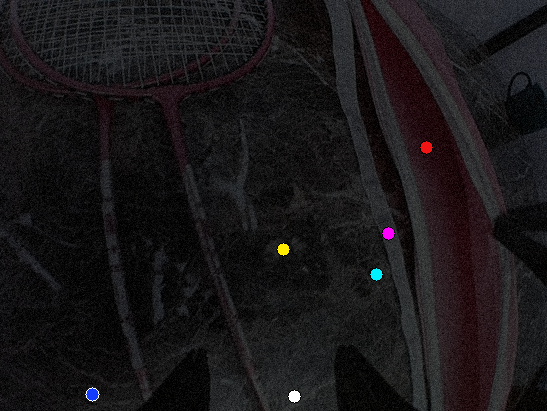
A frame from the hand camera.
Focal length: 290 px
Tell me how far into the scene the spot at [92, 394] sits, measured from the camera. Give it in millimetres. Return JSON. {"answer_mm": 113}
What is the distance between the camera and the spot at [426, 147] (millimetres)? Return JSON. {"answer_mm": 195}
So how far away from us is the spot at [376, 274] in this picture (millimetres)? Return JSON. {"answer_mm": 198}
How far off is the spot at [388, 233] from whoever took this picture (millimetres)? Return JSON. {"answer_mm": 209}
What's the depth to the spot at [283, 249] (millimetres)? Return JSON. {"answer_mm": 173}
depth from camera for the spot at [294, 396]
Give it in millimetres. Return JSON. {"answer_mm": 156}
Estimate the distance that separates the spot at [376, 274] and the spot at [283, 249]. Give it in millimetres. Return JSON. {"answer_mm": 77}
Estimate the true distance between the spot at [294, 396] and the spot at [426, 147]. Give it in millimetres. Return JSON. {"answer_mm": 196}
